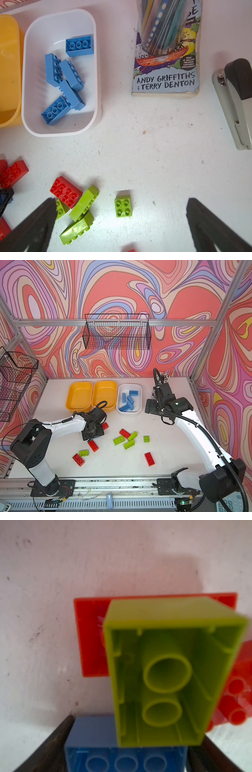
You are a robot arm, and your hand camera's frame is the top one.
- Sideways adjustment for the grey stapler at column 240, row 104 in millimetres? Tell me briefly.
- Close to 208 mm to the right.
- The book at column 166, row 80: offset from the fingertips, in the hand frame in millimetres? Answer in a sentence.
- You'd move 97 mm to the right, 35 mm up and 230 mm forward.
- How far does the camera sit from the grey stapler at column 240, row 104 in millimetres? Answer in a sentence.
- I'd estimate 241 mm.
